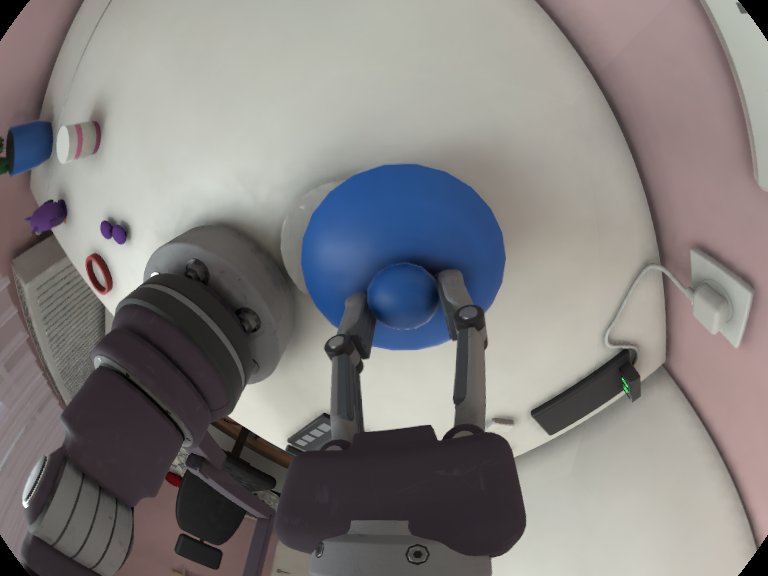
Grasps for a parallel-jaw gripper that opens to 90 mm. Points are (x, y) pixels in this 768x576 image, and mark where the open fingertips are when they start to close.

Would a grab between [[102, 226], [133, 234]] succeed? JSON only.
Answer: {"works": true}

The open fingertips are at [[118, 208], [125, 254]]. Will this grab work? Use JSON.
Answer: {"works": true}

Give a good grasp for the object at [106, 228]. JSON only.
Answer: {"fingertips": [[114, 209], [122, 251]]}

